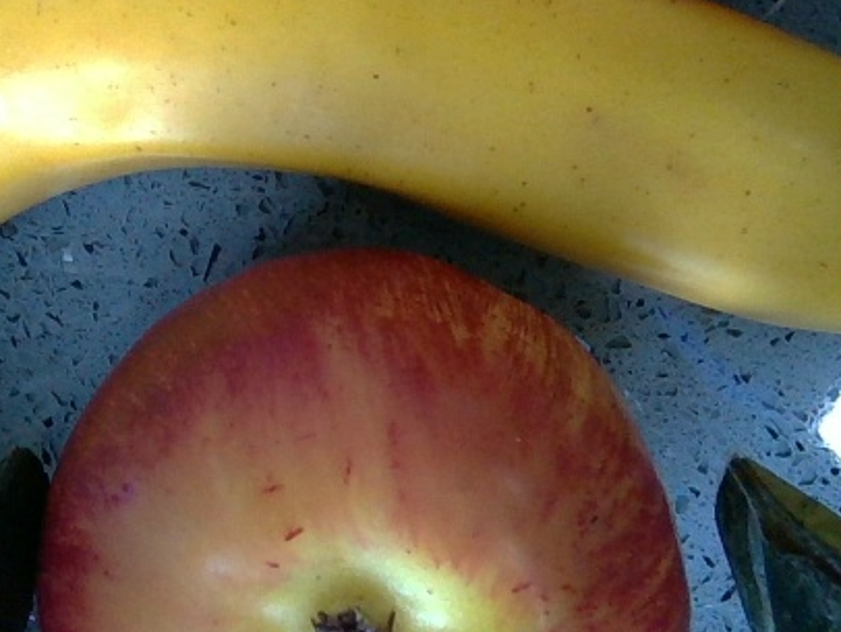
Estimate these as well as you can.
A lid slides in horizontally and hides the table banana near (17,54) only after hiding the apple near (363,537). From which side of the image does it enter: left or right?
Right
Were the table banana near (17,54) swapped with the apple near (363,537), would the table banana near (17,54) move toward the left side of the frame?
No
